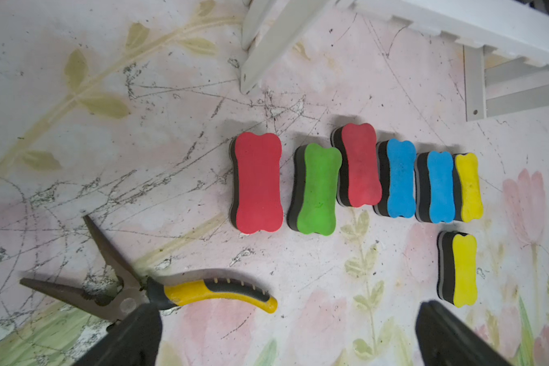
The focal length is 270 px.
Please report the left/right offset of the green eraser seen at (317, 162) from the gripper.
=> 2.4 centimeters right or so.
Please report the left/right offset of the blue eraser seen at (395, 151) from the gripper.
=> 10.5 centimeters right or so.
Please report the left/right offset of the yellow-handled pliers from the gripper.
=> 11.2 centimeters left or so.
Give the along-axis distance from the fingertip plane to the yellow-handled pliers.
=> That'd be 5.3 centimeters.
If we only count the gripper's forward direction, how far is the green eraser seen at (317, 162) from the fingertips?
=> Estimated 14.5 centimeters.
